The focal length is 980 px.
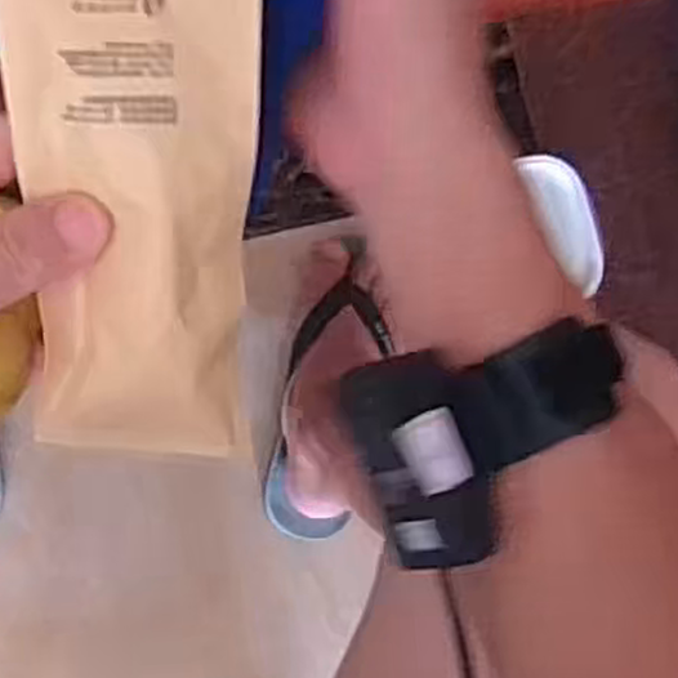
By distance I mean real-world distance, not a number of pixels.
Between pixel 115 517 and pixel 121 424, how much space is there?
537mm

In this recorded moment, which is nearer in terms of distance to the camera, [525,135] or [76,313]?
[76,313]

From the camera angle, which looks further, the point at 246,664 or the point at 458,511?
the point at 246,664

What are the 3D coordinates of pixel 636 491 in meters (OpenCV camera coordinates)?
(0.094, 0.049, 0.315)

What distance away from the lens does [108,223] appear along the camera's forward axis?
12.26 inches

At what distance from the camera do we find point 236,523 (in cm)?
86.3

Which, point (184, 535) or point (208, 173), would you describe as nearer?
point (208, 173)

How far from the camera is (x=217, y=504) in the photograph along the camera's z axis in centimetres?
86.1

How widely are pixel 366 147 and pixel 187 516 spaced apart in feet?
1.921

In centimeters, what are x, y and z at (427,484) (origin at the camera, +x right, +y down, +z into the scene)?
(2.7, 4.5, 30.2)

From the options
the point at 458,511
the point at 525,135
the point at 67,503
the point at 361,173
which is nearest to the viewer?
the point at 458,511

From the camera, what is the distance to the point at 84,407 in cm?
32.8

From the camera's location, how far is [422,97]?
320 mm

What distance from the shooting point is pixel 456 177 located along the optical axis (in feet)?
1.068

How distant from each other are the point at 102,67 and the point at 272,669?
0.667 metres

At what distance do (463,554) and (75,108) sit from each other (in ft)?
0.593

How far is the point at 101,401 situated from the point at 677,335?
796mm

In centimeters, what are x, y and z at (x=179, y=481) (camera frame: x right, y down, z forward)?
(-14.3, 12.8, 85.6)

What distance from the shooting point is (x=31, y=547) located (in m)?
0.803

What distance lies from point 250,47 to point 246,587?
0.639 m

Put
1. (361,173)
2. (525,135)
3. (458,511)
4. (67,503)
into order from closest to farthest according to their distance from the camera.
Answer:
(458,511), (361,173), (67,503), (525,135)

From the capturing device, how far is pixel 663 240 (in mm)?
1005

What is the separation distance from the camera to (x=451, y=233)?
326mm
